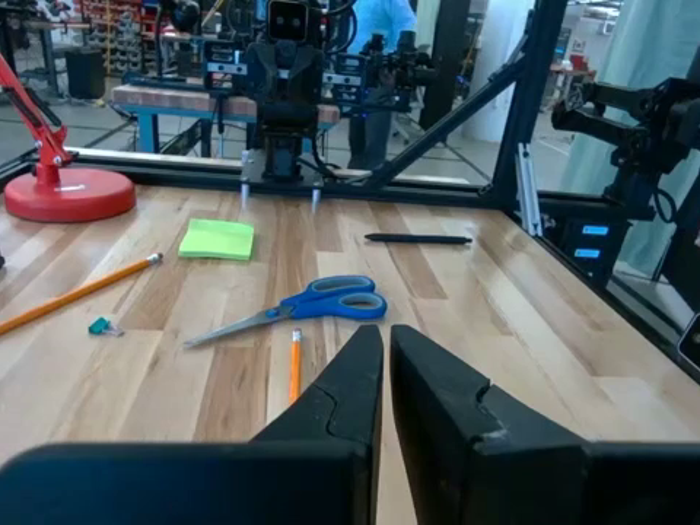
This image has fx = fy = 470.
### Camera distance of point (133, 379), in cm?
32.9

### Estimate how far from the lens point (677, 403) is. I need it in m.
0.370

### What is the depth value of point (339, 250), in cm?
57.0

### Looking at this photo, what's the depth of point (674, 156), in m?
0.732

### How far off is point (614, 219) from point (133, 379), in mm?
783

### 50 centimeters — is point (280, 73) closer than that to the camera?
No

